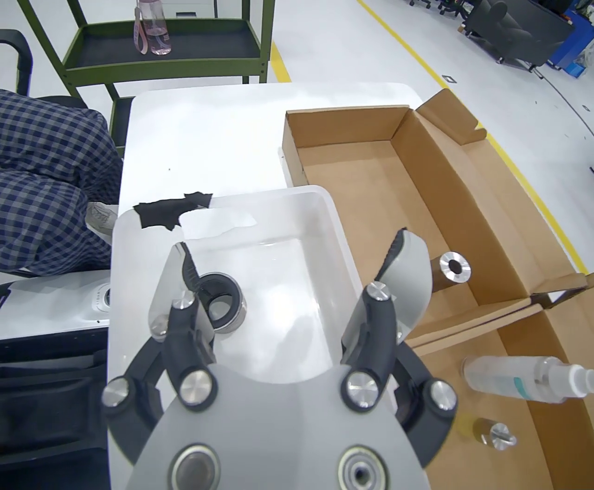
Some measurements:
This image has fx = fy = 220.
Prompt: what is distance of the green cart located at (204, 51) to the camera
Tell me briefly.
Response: The camera sees the green cart located at (204, 51) at a depth of 79.4 centimeters.

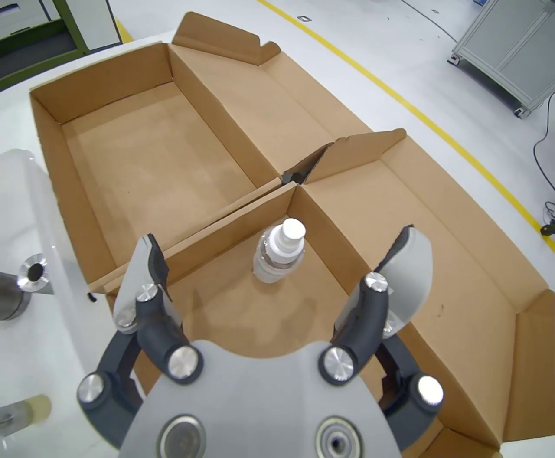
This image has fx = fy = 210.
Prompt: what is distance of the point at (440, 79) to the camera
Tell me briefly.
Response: The camera sees the point at (440, 79) at a depth of 178.6 centimeters.

